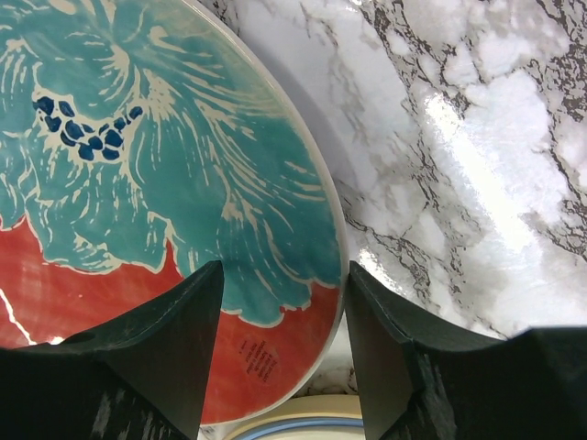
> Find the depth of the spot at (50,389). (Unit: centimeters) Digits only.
5.0
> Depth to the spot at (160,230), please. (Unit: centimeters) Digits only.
16.0
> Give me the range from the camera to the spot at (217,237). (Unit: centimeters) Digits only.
15.5
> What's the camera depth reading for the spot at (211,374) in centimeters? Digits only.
17.9
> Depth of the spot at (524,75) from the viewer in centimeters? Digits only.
12.6
